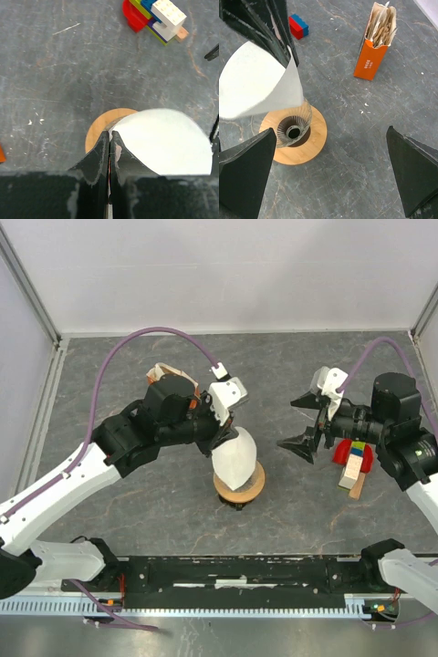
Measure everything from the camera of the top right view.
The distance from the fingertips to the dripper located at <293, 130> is 0.230 meters.
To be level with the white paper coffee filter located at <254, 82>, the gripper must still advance 0.085 meters.
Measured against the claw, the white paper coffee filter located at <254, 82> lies left.
